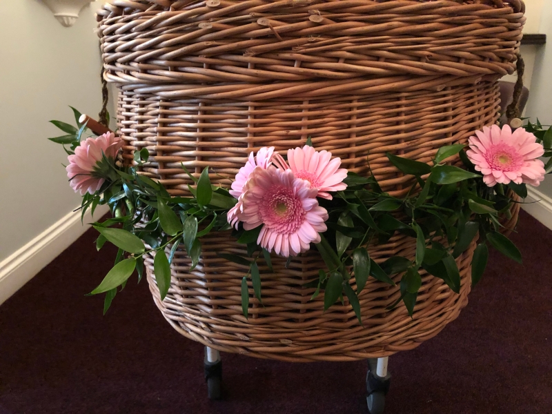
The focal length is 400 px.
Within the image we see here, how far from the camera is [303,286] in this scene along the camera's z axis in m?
0.42

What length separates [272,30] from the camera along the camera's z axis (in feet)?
1.17

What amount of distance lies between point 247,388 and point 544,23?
1.64 meters

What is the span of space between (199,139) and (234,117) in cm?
4

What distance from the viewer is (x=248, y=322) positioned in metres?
0.46

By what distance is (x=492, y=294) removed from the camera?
111cm

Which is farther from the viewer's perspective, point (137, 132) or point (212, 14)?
point (137, 132)

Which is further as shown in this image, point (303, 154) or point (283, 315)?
point (283, 315)

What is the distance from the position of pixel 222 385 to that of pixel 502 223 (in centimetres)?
59

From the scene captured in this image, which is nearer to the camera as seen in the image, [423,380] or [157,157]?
[157,157]

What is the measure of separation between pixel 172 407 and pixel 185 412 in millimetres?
30

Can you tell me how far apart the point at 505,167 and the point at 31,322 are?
1.08 metres

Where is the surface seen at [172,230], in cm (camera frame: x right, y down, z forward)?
(-10, 2, 38)

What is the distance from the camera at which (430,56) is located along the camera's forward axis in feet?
1.25

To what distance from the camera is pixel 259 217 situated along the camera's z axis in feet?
1.15

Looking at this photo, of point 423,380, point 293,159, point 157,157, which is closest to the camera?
point 293,159

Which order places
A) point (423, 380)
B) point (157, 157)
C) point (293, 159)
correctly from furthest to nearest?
point (423, 380) > point (157, 157) > point (293, 159)

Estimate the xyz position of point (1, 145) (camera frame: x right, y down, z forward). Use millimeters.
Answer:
(-738, -166, 1073)

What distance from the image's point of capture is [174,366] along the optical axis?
2.85 feet

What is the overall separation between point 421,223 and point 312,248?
12 cm

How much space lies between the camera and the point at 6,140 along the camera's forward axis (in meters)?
1.09

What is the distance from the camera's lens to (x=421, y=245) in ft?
1.18

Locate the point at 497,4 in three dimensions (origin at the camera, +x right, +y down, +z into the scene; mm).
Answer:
(229, -210, 415)
